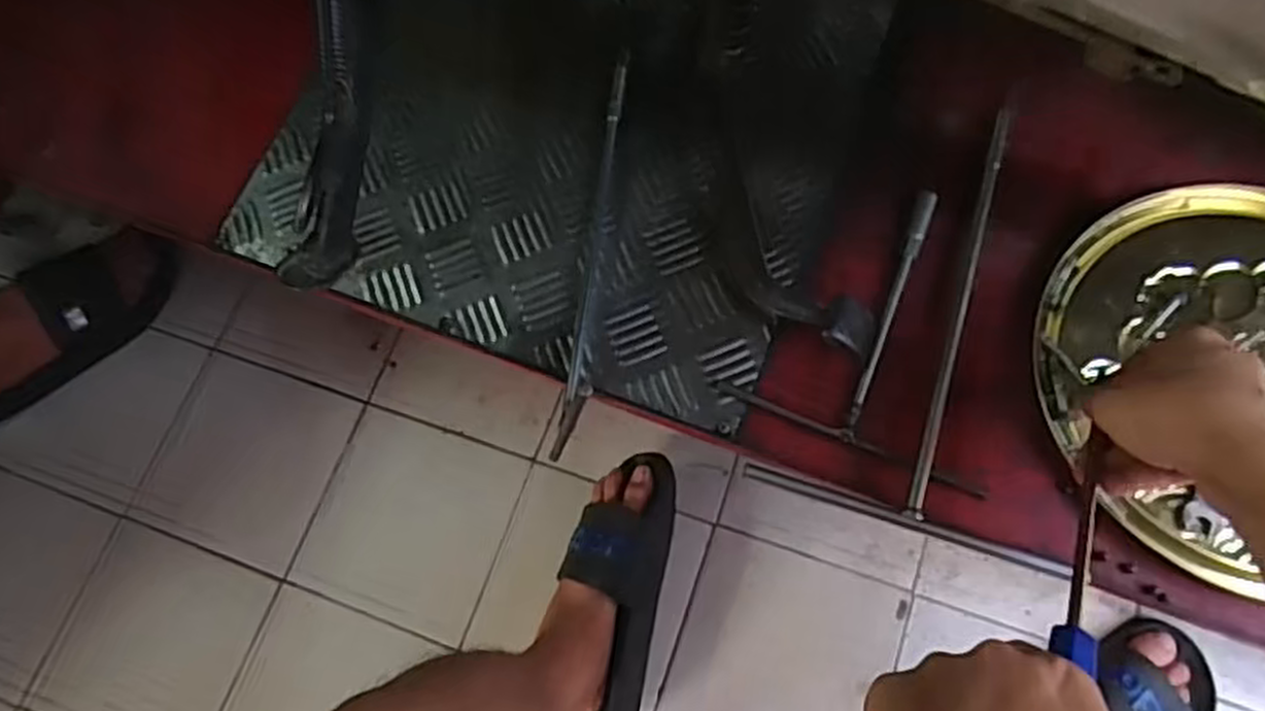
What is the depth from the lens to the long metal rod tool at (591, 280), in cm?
55.6
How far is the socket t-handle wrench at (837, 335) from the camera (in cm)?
53.1
